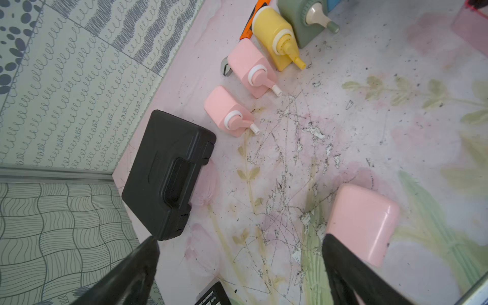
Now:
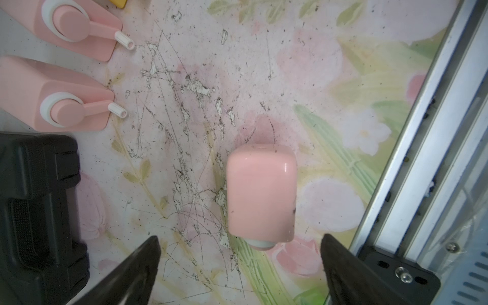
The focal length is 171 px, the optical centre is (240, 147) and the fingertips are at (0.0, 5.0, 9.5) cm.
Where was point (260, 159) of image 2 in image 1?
[369, 195]
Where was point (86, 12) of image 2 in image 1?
[267, 73]
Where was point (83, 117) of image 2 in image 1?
[238, 127]
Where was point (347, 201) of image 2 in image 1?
[439, 278]
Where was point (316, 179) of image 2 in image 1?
[405, 241]
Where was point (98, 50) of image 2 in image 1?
[257, 91]
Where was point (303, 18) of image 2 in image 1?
[426, 109]
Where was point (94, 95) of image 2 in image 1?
[247, 116]
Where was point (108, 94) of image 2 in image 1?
[252, 117]
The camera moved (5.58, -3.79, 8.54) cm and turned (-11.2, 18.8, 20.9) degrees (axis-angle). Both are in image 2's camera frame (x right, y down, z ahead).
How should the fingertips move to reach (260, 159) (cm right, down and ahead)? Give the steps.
In image 1: (369, 195)
Lens distortion: small
Corrected for the turn = (369, 195) rotated by (11.2, -18.8, -20.9) degrees = (298, 125)
Shift in x = 298 - 260 = 38 px
Pixels from centre = 298 - 240 = 58 px
Depth = (focal length * move right - pixels from centre * move ahead) / shift = (171 * 5.58 - 58 * 8.54) / 38 = (954.18 - 495.32) / 38 = 458.86 / 38 = 12.1 cm
Right of the camera = (x - centre x) * depth / focal length = (260 - 240) * 12.1 / 171 = 1.4 cm
Down from the camera = (y - centre y) * depth / focal length = (159 - 147) * 12.1 / 171 = 0.8 cm
Offset = (right, down, depth) - fingertips = (1.4, 0.8, 12.1) - (0.0, 5.0, 9.5) = (1.4, -4.2, 2.6) cm
Would closing now pinch that exact spot? no
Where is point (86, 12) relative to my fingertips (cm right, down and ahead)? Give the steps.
In image 1: (267, 73)
Lens distortion: small
Corrected for the turn = (267, 73) rotated by (11.2, -18.8, -20.9) degrees = (172, 32)
Shift in x = 172 - 86 = 86 px
Pixels from centre = 172 - 240 = -68 px
Depth = (focal length * move right - pixels from centre * move ahead) / shift = (171 * 5.58 - (-68) * 8.54) / 86 = (954.18 - (-580.72)) / 86 = 1534.9 / 86 = 17.8 cm
Right of the camera: about -16.1 cm
Down from the camera: about -13.2 cm
Offset = (right, down, depth) - fingertips = (-16.1, -13.2, 17.8) - (0.0, 5.0, 9.5) = (-16.1, -18.2, 8.3) cm
Would closing now pinch that exact spot? no
